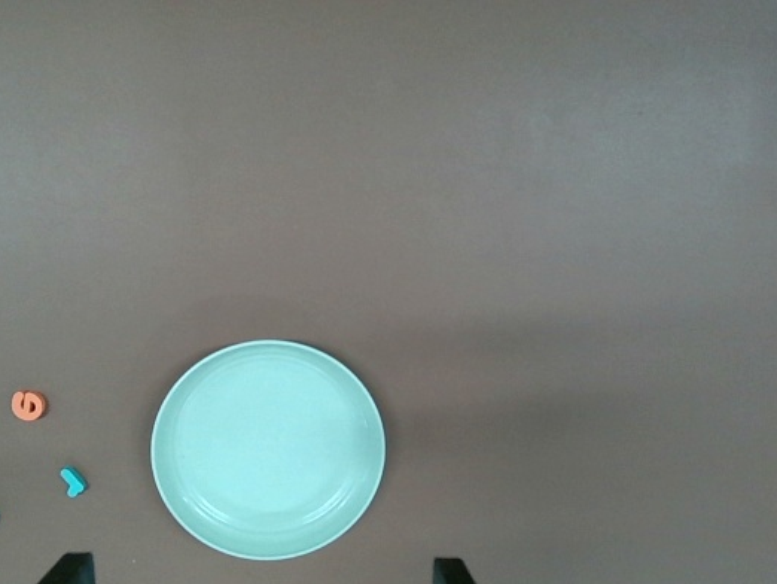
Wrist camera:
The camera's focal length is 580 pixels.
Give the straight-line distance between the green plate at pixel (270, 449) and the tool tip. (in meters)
0.347 m
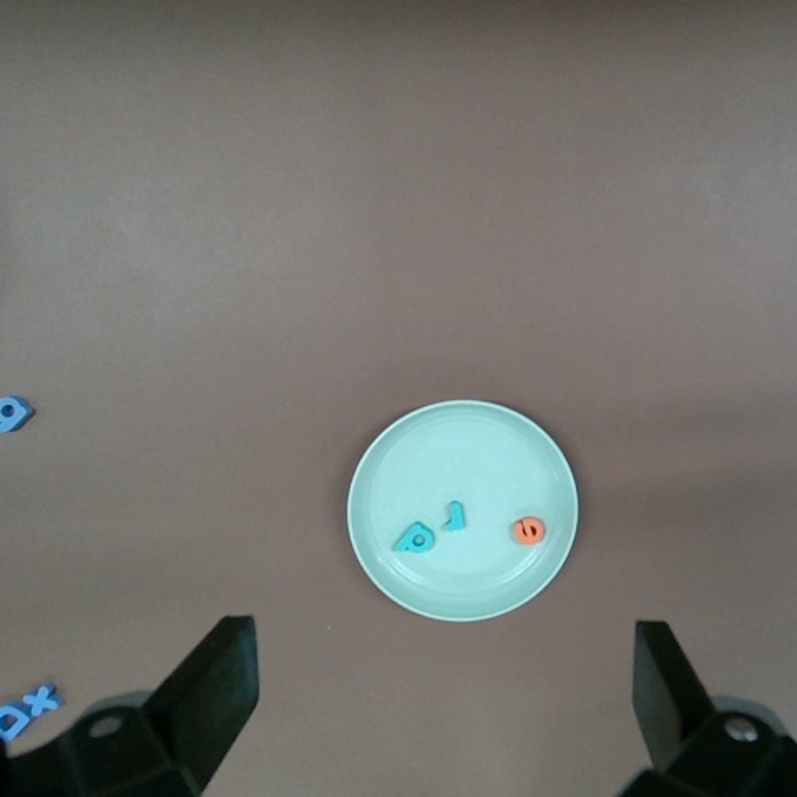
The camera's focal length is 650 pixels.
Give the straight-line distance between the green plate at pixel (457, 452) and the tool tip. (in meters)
0.403 m
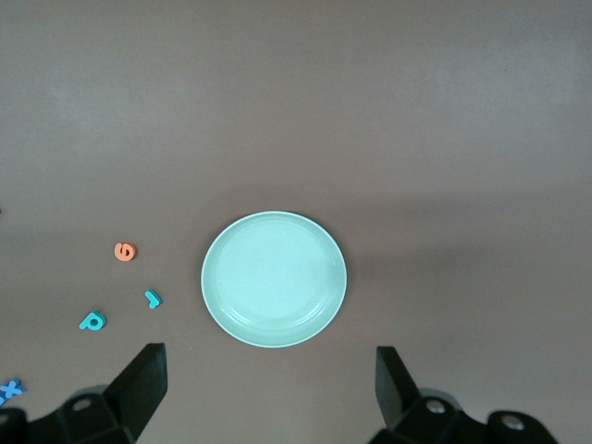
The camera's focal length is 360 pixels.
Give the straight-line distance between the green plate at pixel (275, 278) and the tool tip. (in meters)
0.347 m
